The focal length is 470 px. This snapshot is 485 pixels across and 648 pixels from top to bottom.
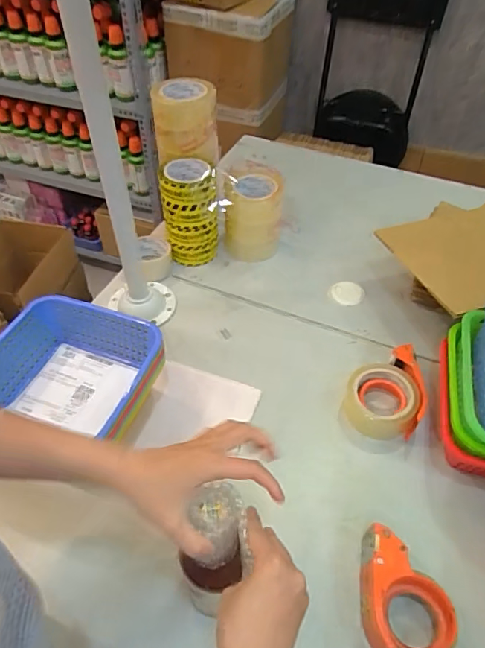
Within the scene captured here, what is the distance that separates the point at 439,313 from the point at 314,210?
1.214 feet

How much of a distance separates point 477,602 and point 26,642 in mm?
516

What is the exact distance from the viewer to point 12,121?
166.7cm

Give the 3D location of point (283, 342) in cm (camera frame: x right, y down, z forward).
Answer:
(7.1, 3.2, 83.1)

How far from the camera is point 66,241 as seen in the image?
37.12 inches

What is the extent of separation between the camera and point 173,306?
35.05 inches

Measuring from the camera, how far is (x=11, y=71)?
1.51 meters

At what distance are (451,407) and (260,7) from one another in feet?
4.37

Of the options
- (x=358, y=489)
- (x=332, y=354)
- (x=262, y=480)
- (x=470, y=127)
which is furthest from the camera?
(x=470, y=127)

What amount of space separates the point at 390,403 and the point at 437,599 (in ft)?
0.96

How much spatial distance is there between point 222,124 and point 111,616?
133.1 centimetres

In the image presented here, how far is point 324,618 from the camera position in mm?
558

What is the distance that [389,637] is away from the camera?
50.4 centimetres

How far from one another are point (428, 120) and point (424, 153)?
5.30 inches

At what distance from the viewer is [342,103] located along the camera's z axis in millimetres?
1563

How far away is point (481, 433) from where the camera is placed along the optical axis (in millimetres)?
595

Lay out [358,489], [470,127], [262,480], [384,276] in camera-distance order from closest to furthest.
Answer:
[262,480] < [358,489] < [384,276] < [470,127]

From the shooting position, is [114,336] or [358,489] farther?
[114,336]

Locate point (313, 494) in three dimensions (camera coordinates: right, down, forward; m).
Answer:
(0.098, 0.236, 0.652)

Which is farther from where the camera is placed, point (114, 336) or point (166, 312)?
point (166, 312)

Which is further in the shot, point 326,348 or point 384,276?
point 384,276

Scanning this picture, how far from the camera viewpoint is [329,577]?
0.59m

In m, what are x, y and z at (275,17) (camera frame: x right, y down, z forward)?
(0.090, -0.836, 1.288)
